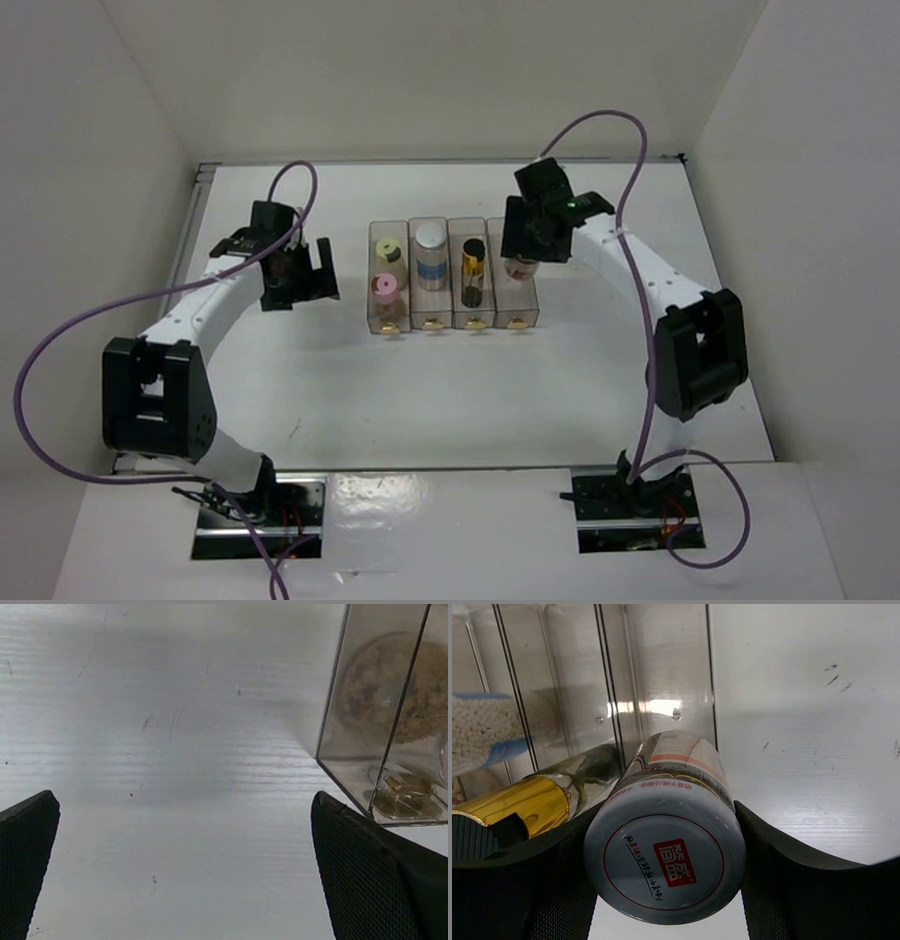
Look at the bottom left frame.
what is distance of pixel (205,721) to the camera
Pixel (205,721) sits about 22.9 centimeters away.
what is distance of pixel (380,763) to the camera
Pixel (380,763) sits about 25.0 centimeters away.
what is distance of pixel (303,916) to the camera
Pixel (303,916) sits about 31.1 centimeters away.
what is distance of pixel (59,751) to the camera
Pixel (59,751) sits about 21.8 centimeters away.
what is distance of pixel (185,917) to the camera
Pixel (185,917) sits about 28.7 centimeters away.
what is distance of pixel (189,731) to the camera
Pixel (189,731) sits about 22.9 centimeters away.
